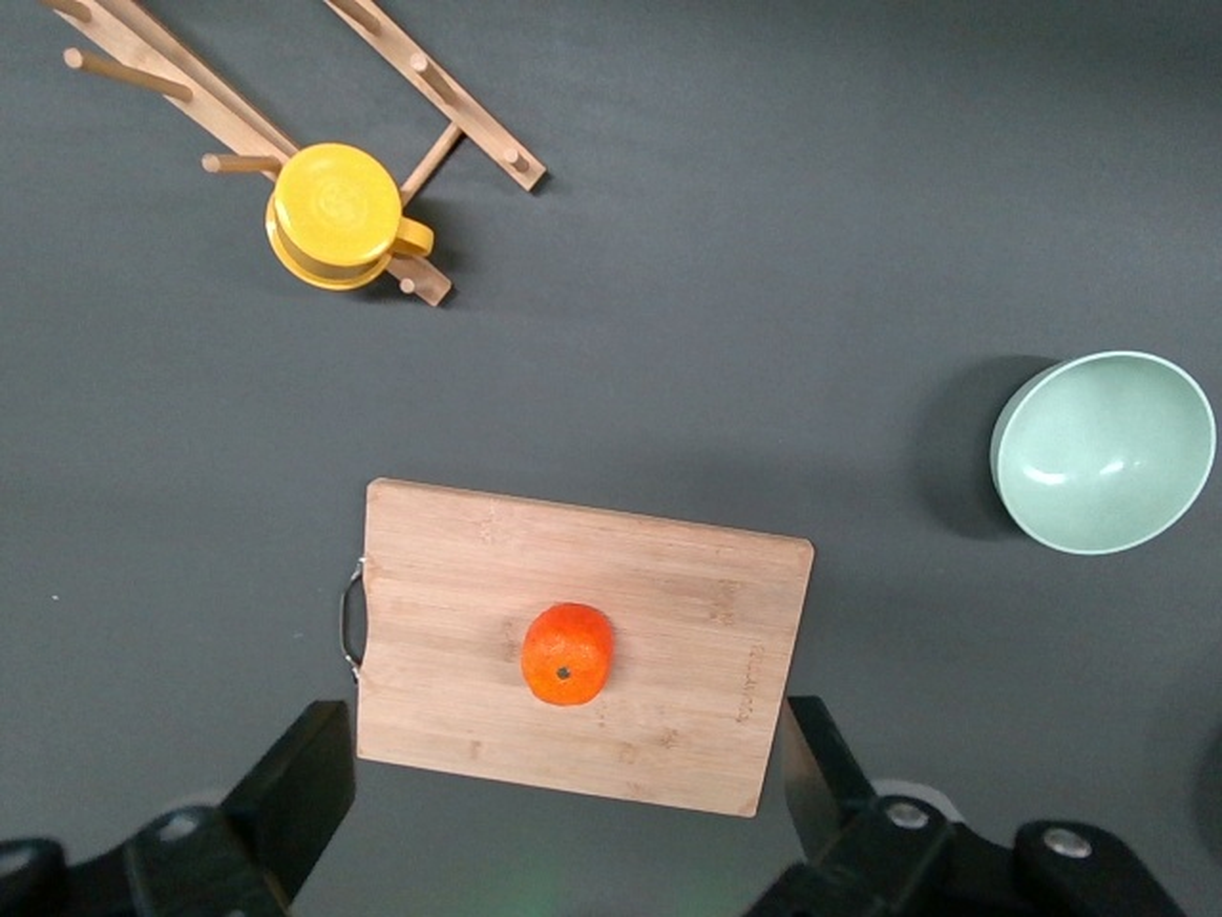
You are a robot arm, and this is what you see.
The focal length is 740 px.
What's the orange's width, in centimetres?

6.3

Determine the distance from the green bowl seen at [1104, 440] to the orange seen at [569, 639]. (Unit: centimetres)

39.5

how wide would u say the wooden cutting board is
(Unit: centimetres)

32.4

